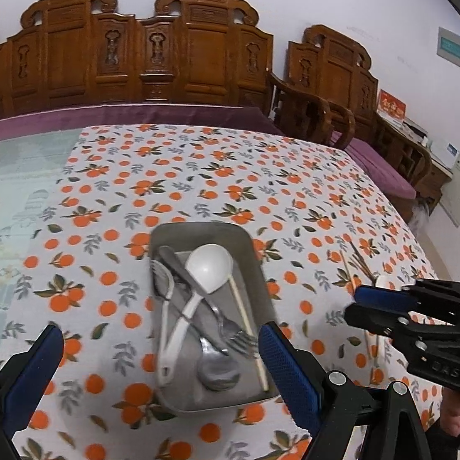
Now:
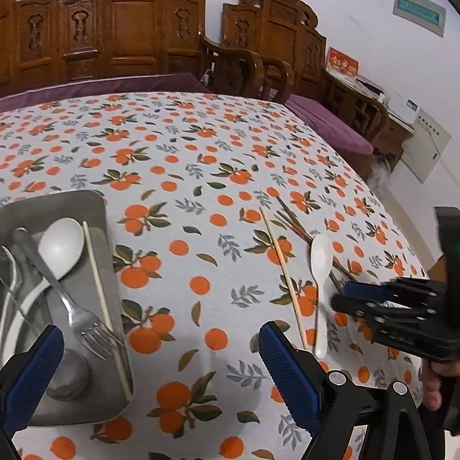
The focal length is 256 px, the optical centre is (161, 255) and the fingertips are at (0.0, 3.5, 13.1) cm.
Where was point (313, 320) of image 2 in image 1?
[375, 341]
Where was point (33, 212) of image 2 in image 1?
[182, 235]
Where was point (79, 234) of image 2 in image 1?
[226, 259]
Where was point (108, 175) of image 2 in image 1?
[226, 209]
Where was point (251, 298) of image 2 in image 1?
[337, 320]
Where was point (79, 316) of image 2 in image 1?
[227, 325]
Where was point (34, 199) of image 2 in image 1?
[184, 224]
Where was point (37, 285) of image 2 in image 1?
[190, 297]
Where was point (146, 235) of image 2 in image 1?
[266, 265]
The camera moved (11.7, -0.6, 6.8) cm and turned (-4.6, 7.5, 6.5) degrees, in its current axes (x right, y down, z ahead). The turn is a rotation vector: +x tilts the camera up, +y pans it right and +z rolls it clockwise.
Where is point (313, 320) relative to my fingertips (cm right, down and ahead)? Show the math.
Same point in image 1: (375, 341)
Lens distortion: too large to triangulate
Estimated depth ≈ 23.3 cm
Right of the camera ≈ 16.3 cm
Down from the camera ≈ 6.9 cm
Offset = (right, down, depth) − fingertips = (16.3, 6.9, 23.3) − (0.0, 3.5, 13.1) = (16.3, 3.4, 10.2) cm
If I closed now, would that point be between the fingertips? no
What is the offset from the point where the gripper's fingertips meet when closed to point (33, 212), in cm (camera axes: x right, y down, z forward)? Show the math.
Same point in image 1: (182, 235)
Lens distortion: too large to triangulate
Estimated depth ≈ 24.5 cm
Right of the camera ≈ -13.6 cm
Down from the camera ≈ -4.5 cm
Offset = (right, down, depth) − fingertips = (-13.6, -4.5, 24.5) − (0.0, 3.5, 13.1) = (-13.6, -8.0, 11.4) cm
If I closed now, would that point be between the fingertips? no
